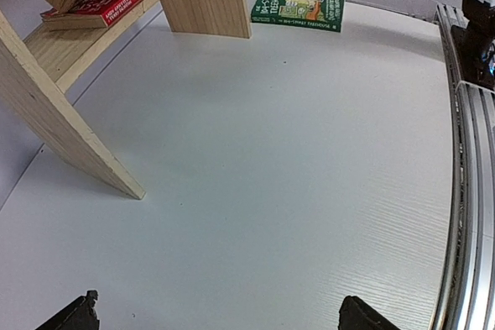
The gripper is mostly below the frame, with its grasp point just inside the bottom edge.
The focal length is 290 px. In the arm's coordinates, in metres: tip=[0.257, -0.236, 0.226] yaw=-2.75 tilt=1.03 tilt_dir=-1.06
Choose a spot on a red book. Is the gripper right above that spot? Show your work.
Red book: pixel (100, 10)
Going straight down, the gripper lands at: (260, 328)
Offset right in the image ≈ -0.126 m
Offset up in the image ≈ 0.267 m
Image right, in the arm's axes = (cos(yaw), sin(yaw)) = (cos(-2.75), sin(-2.75)) = (-0.924, -0.382)
Image up, in the arm's axes = (-sin(yaw), cos(yaw)) = (0.382, -0.924)
Move = offset right · image right + offset up · image up = -0.126 · (-0.924, -0.382) + 0.267 · (0.382, -0.924) = (0.218, -0.199) m
New position = tip + move = (0.257, -0.236) + (0.218, -0.199) = (0.475, -0.435) m
Distance to move = √(0.218² + (-0.199)²) = 0.295 m
Lined up (within 0.02 m)? 0.295 ≥ 0.02, so no
